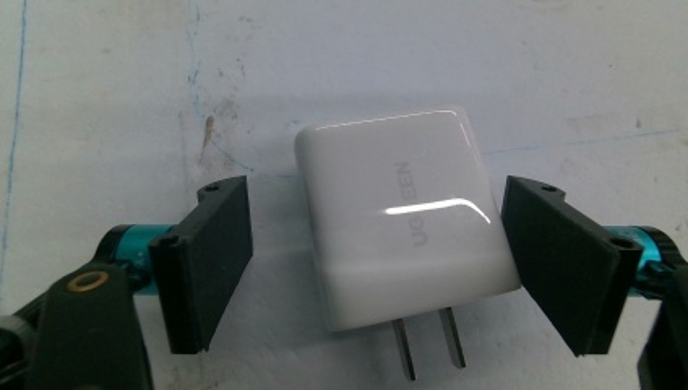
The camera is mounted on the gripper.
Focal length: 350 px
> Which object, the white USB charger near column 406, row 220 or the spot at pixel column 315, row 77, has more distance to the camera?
spot at pixel column 315, row 77
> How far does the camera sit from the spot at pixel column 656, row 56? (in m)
0.138
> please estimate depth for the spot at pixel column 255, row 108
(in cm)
11.6
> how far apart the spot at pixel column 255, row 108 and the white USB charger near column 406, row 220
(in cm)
6.5
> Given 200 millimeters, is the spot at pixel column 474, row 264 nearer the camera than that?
yes
